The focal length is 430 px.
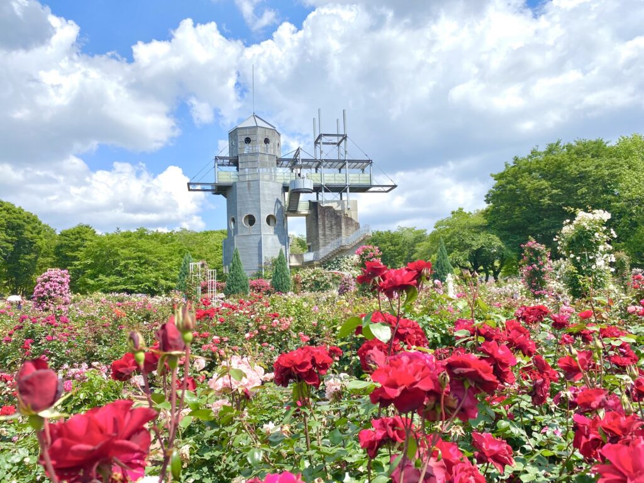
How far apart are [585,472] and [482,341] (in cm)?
71

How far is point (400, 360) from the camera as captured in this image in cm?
105

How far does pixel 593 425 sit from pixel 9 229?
40.6m

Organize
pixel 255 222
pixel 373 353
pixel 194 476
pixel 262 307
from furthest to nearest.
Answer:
pixel 255 222 → pixel 262 307 → pixel 194 476 → pixel 373 353

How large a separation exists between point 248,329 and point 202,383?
370 cm

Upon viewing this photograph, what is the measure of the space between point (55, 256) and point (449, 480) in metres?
42.0

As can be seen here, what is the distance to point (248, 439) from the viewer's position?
202 centimetres

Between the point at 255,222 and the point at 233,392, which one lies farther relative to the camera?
the point at 255,222

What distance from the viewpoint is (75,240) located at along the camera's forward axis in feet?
117

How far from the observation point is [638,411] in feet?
5.82

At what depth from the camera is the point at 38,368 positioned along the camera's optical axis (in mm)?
747

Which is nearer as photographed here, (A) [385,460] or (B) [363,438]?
(B) [363,438]

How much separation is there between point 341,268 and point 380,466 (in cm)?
2277

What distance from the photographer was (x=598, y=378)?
6.93ft

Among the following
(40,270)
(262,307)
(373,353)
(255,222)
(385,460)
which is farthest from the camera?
(40,270)

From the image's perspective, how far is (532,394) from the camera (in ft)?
6.84

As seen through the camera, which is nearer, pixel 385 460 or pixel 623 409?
pixel 623 409

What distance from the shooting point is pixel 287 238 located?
92.0ft

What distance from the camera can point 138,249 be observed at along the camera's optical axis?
2878cm

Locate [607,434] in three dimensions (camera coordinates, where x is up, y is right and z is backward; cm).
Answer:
(-53, 79, -120)

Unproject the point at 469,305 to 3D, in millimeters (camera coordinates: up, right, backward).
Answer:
(-400, 923, -2721)

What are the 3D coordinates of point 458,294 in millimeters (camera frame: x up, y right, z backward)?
(-1091, 2830, -9031)

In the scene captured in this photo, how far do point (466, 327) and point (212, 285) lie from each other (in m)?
21.8
